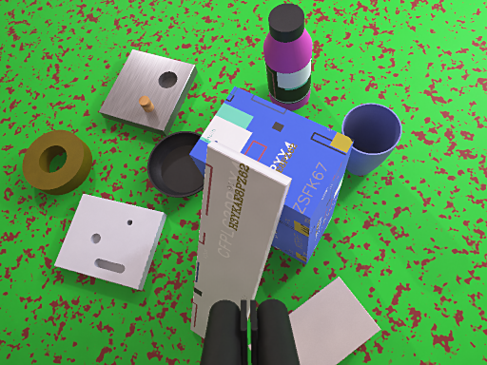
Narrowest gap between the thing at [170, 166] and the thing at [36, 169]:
73mm
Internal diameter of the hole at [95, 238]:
10mm
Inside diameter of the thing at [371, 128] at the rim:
46mm
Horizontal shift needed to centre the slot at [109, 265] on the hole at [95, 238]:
33mm
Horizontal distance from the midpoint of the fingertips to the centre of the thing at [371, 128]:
177mm
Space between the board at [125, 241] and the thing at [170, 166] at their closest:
17mm
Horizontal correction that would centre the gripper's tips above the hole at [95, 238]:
200mm
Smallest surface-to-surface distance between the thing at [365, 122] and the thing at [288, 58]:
62mm
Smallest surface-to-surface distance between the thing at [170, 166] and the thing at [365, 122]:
122mm
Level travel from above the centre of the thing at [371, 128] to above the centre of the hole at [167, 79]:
229mm
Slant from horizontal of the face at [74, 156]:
0°
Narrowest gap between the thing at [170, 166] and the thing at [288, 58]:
82mm
